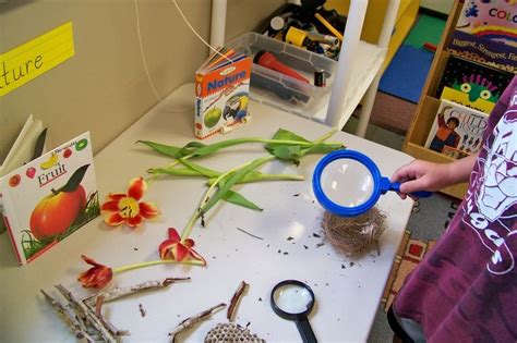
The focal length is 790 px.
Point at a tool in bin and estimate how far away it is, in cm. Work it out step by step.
Location: (277, 89)
Edge pixels: (251, 78), (308, 101)
Size in pixels = √((308 − 251)² + (101 − 78)²) = 61 px
True size ≈ 12.4 cm
Depth = focal length × true size / size in pixels = 790 × 12.4 / 61 = 160.6 cm
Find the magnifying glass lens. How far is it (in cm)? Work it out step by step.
Location: (347, 182)
Edge pixels: (322, 172), (372, 193)
Size in pixels = √((372 − 322)² + (193 − 172)²) = 54 px
True size ≈ 8.9 cm
Depth = focal length × true size / size in pixels = 790 × 8.9 / 54 = 130.2 cm
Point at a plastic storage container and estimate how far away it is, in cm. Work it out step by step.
Location: (284, 83)
Edge pixels: (231, 40), (327, 100)
Size in pixels = √((327 − 231)² + (100 − 40)²) = 113 px
True size ≈ 23.0 cm
Depth = focal length × true size / size in pixels = 790 × 23.0 / 113 = 160.8 cm
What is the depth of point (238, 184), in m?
1.350
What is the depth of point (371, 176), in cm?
129.0
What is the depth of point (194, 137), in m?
1.429
